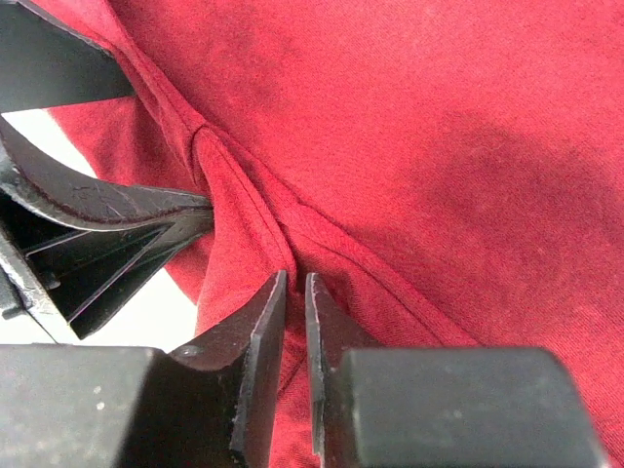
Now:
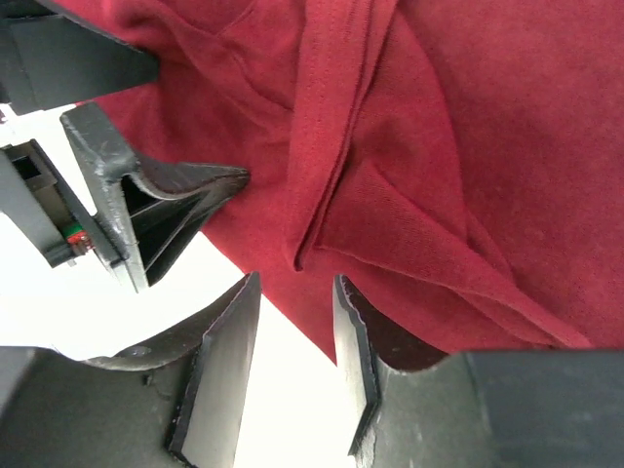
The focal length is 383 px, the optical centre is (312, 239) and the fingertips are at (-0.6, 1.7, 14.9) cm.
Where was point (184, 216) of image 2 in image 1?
[135, 253]
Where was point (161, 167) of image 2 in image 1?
[90, 185]
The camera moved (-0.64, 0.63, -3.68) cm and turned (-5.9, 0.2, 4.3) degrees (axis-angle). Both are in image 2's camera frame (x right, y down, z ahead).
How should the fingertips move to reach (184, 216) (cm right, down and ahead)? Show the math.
In image 1: (135, 253)
Lens distortion: small
Without the rotation = (135, 253) rotated by (5.9, -0.2, -4.3) degrees = (133, 227)
Parallax in x = 133 - 184 = -51 px
Pixels from centre = 133 - 312 = -179 px
Depth = (focal length * move right - pixels from centre * move ahead) / parallax = (383 * (-0.64) - (-179) * (-3.68)) / (-51) = (-245.12 - 658.72) / (-51) = -903.84 / (-51) = 17.7 cm
Right of the camera = (x - centre x) * depth / focal length = (184 - 312) * 17.7 / 383 = -5.9 cm
Down from the camera = (y - centre y) * depth / focal length = (216 - 239) * 17.7 / 383 = -1.1 cm
From the fingertips = (right, down, depth) - fingertips = (-5.9, -1.1, 17.7) - (-0.6, 1.7, 14.9) = (-5.3, -2.8, 2.8) cm
Is that point where the fingertips would close? no
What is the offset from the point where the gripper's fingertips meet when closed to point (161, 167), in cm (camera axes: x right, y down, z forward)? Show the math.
In image 1: (90, 185)
Lens distortion: small
Without the rotation = (90, 185) rotated by (5.9, -0.2, -4.3) degrees = (79, 161)
Parallax in x = 79 - 161 = -82 px
Pixels from centre = 79 - 312 = -233 px
Depth = (focal length * move right - pixels from centre * move ahead) / parallax = (383 * (-0.64) - (-233) * (-3.68)) / (-82) = (-245.12 - 857.44) / (-82) = -1102.56 / (-82) = 13.4 cm
Right of the camera = (x - centre x) * depth / focal length = (161 - 312) * 13.4 / 383 = -5.3 cm
Down from the camera = (y - centre y) * depth / focal length = (167 - 239) * 13.4 / 383 = -2.5 cm
From the fingertips = (right, down, depth) - fingertips = (-5.3, -2.5, 13.4) - (-0.6, 1.7, 14.9) = (-4.7, -4.2, -1.5) cm
Is that point where the fingertips would close? no
